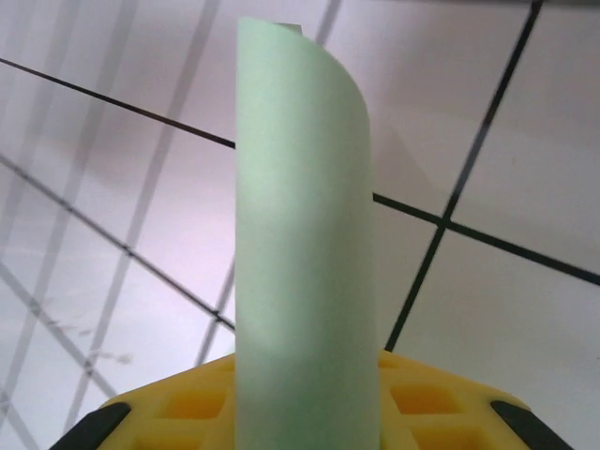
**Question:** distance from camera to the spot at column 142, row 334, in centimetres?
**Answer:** Along the camera's viewing axis, the spot at column 142, row 334 is 25.9 cm out.

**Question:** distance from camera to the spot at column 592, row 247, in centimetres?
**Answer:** Along the camera's viewing axis, the spot at column 592, row 247 is 13.6 cm out.

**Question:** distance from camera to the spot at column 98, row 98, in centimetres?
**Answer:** Along the camera's viewing axis, the spot at column 98, row 98 is 31.5 cm out.

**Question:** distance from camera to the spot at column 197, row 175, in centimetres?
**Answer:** Along the camera's viewing axis, the spot at column 197, row 175 is 24.5 cm out.

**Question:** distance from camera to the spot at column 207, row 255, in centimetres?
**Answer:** Along the camera's viewing axis, the spot at column 207, row 255 is 23.3 cm out.

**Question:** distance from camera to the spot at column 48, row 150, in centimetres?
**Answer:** Along the camera's viewing axis, the spot at column 48, row 150 is 35.1 cm out.

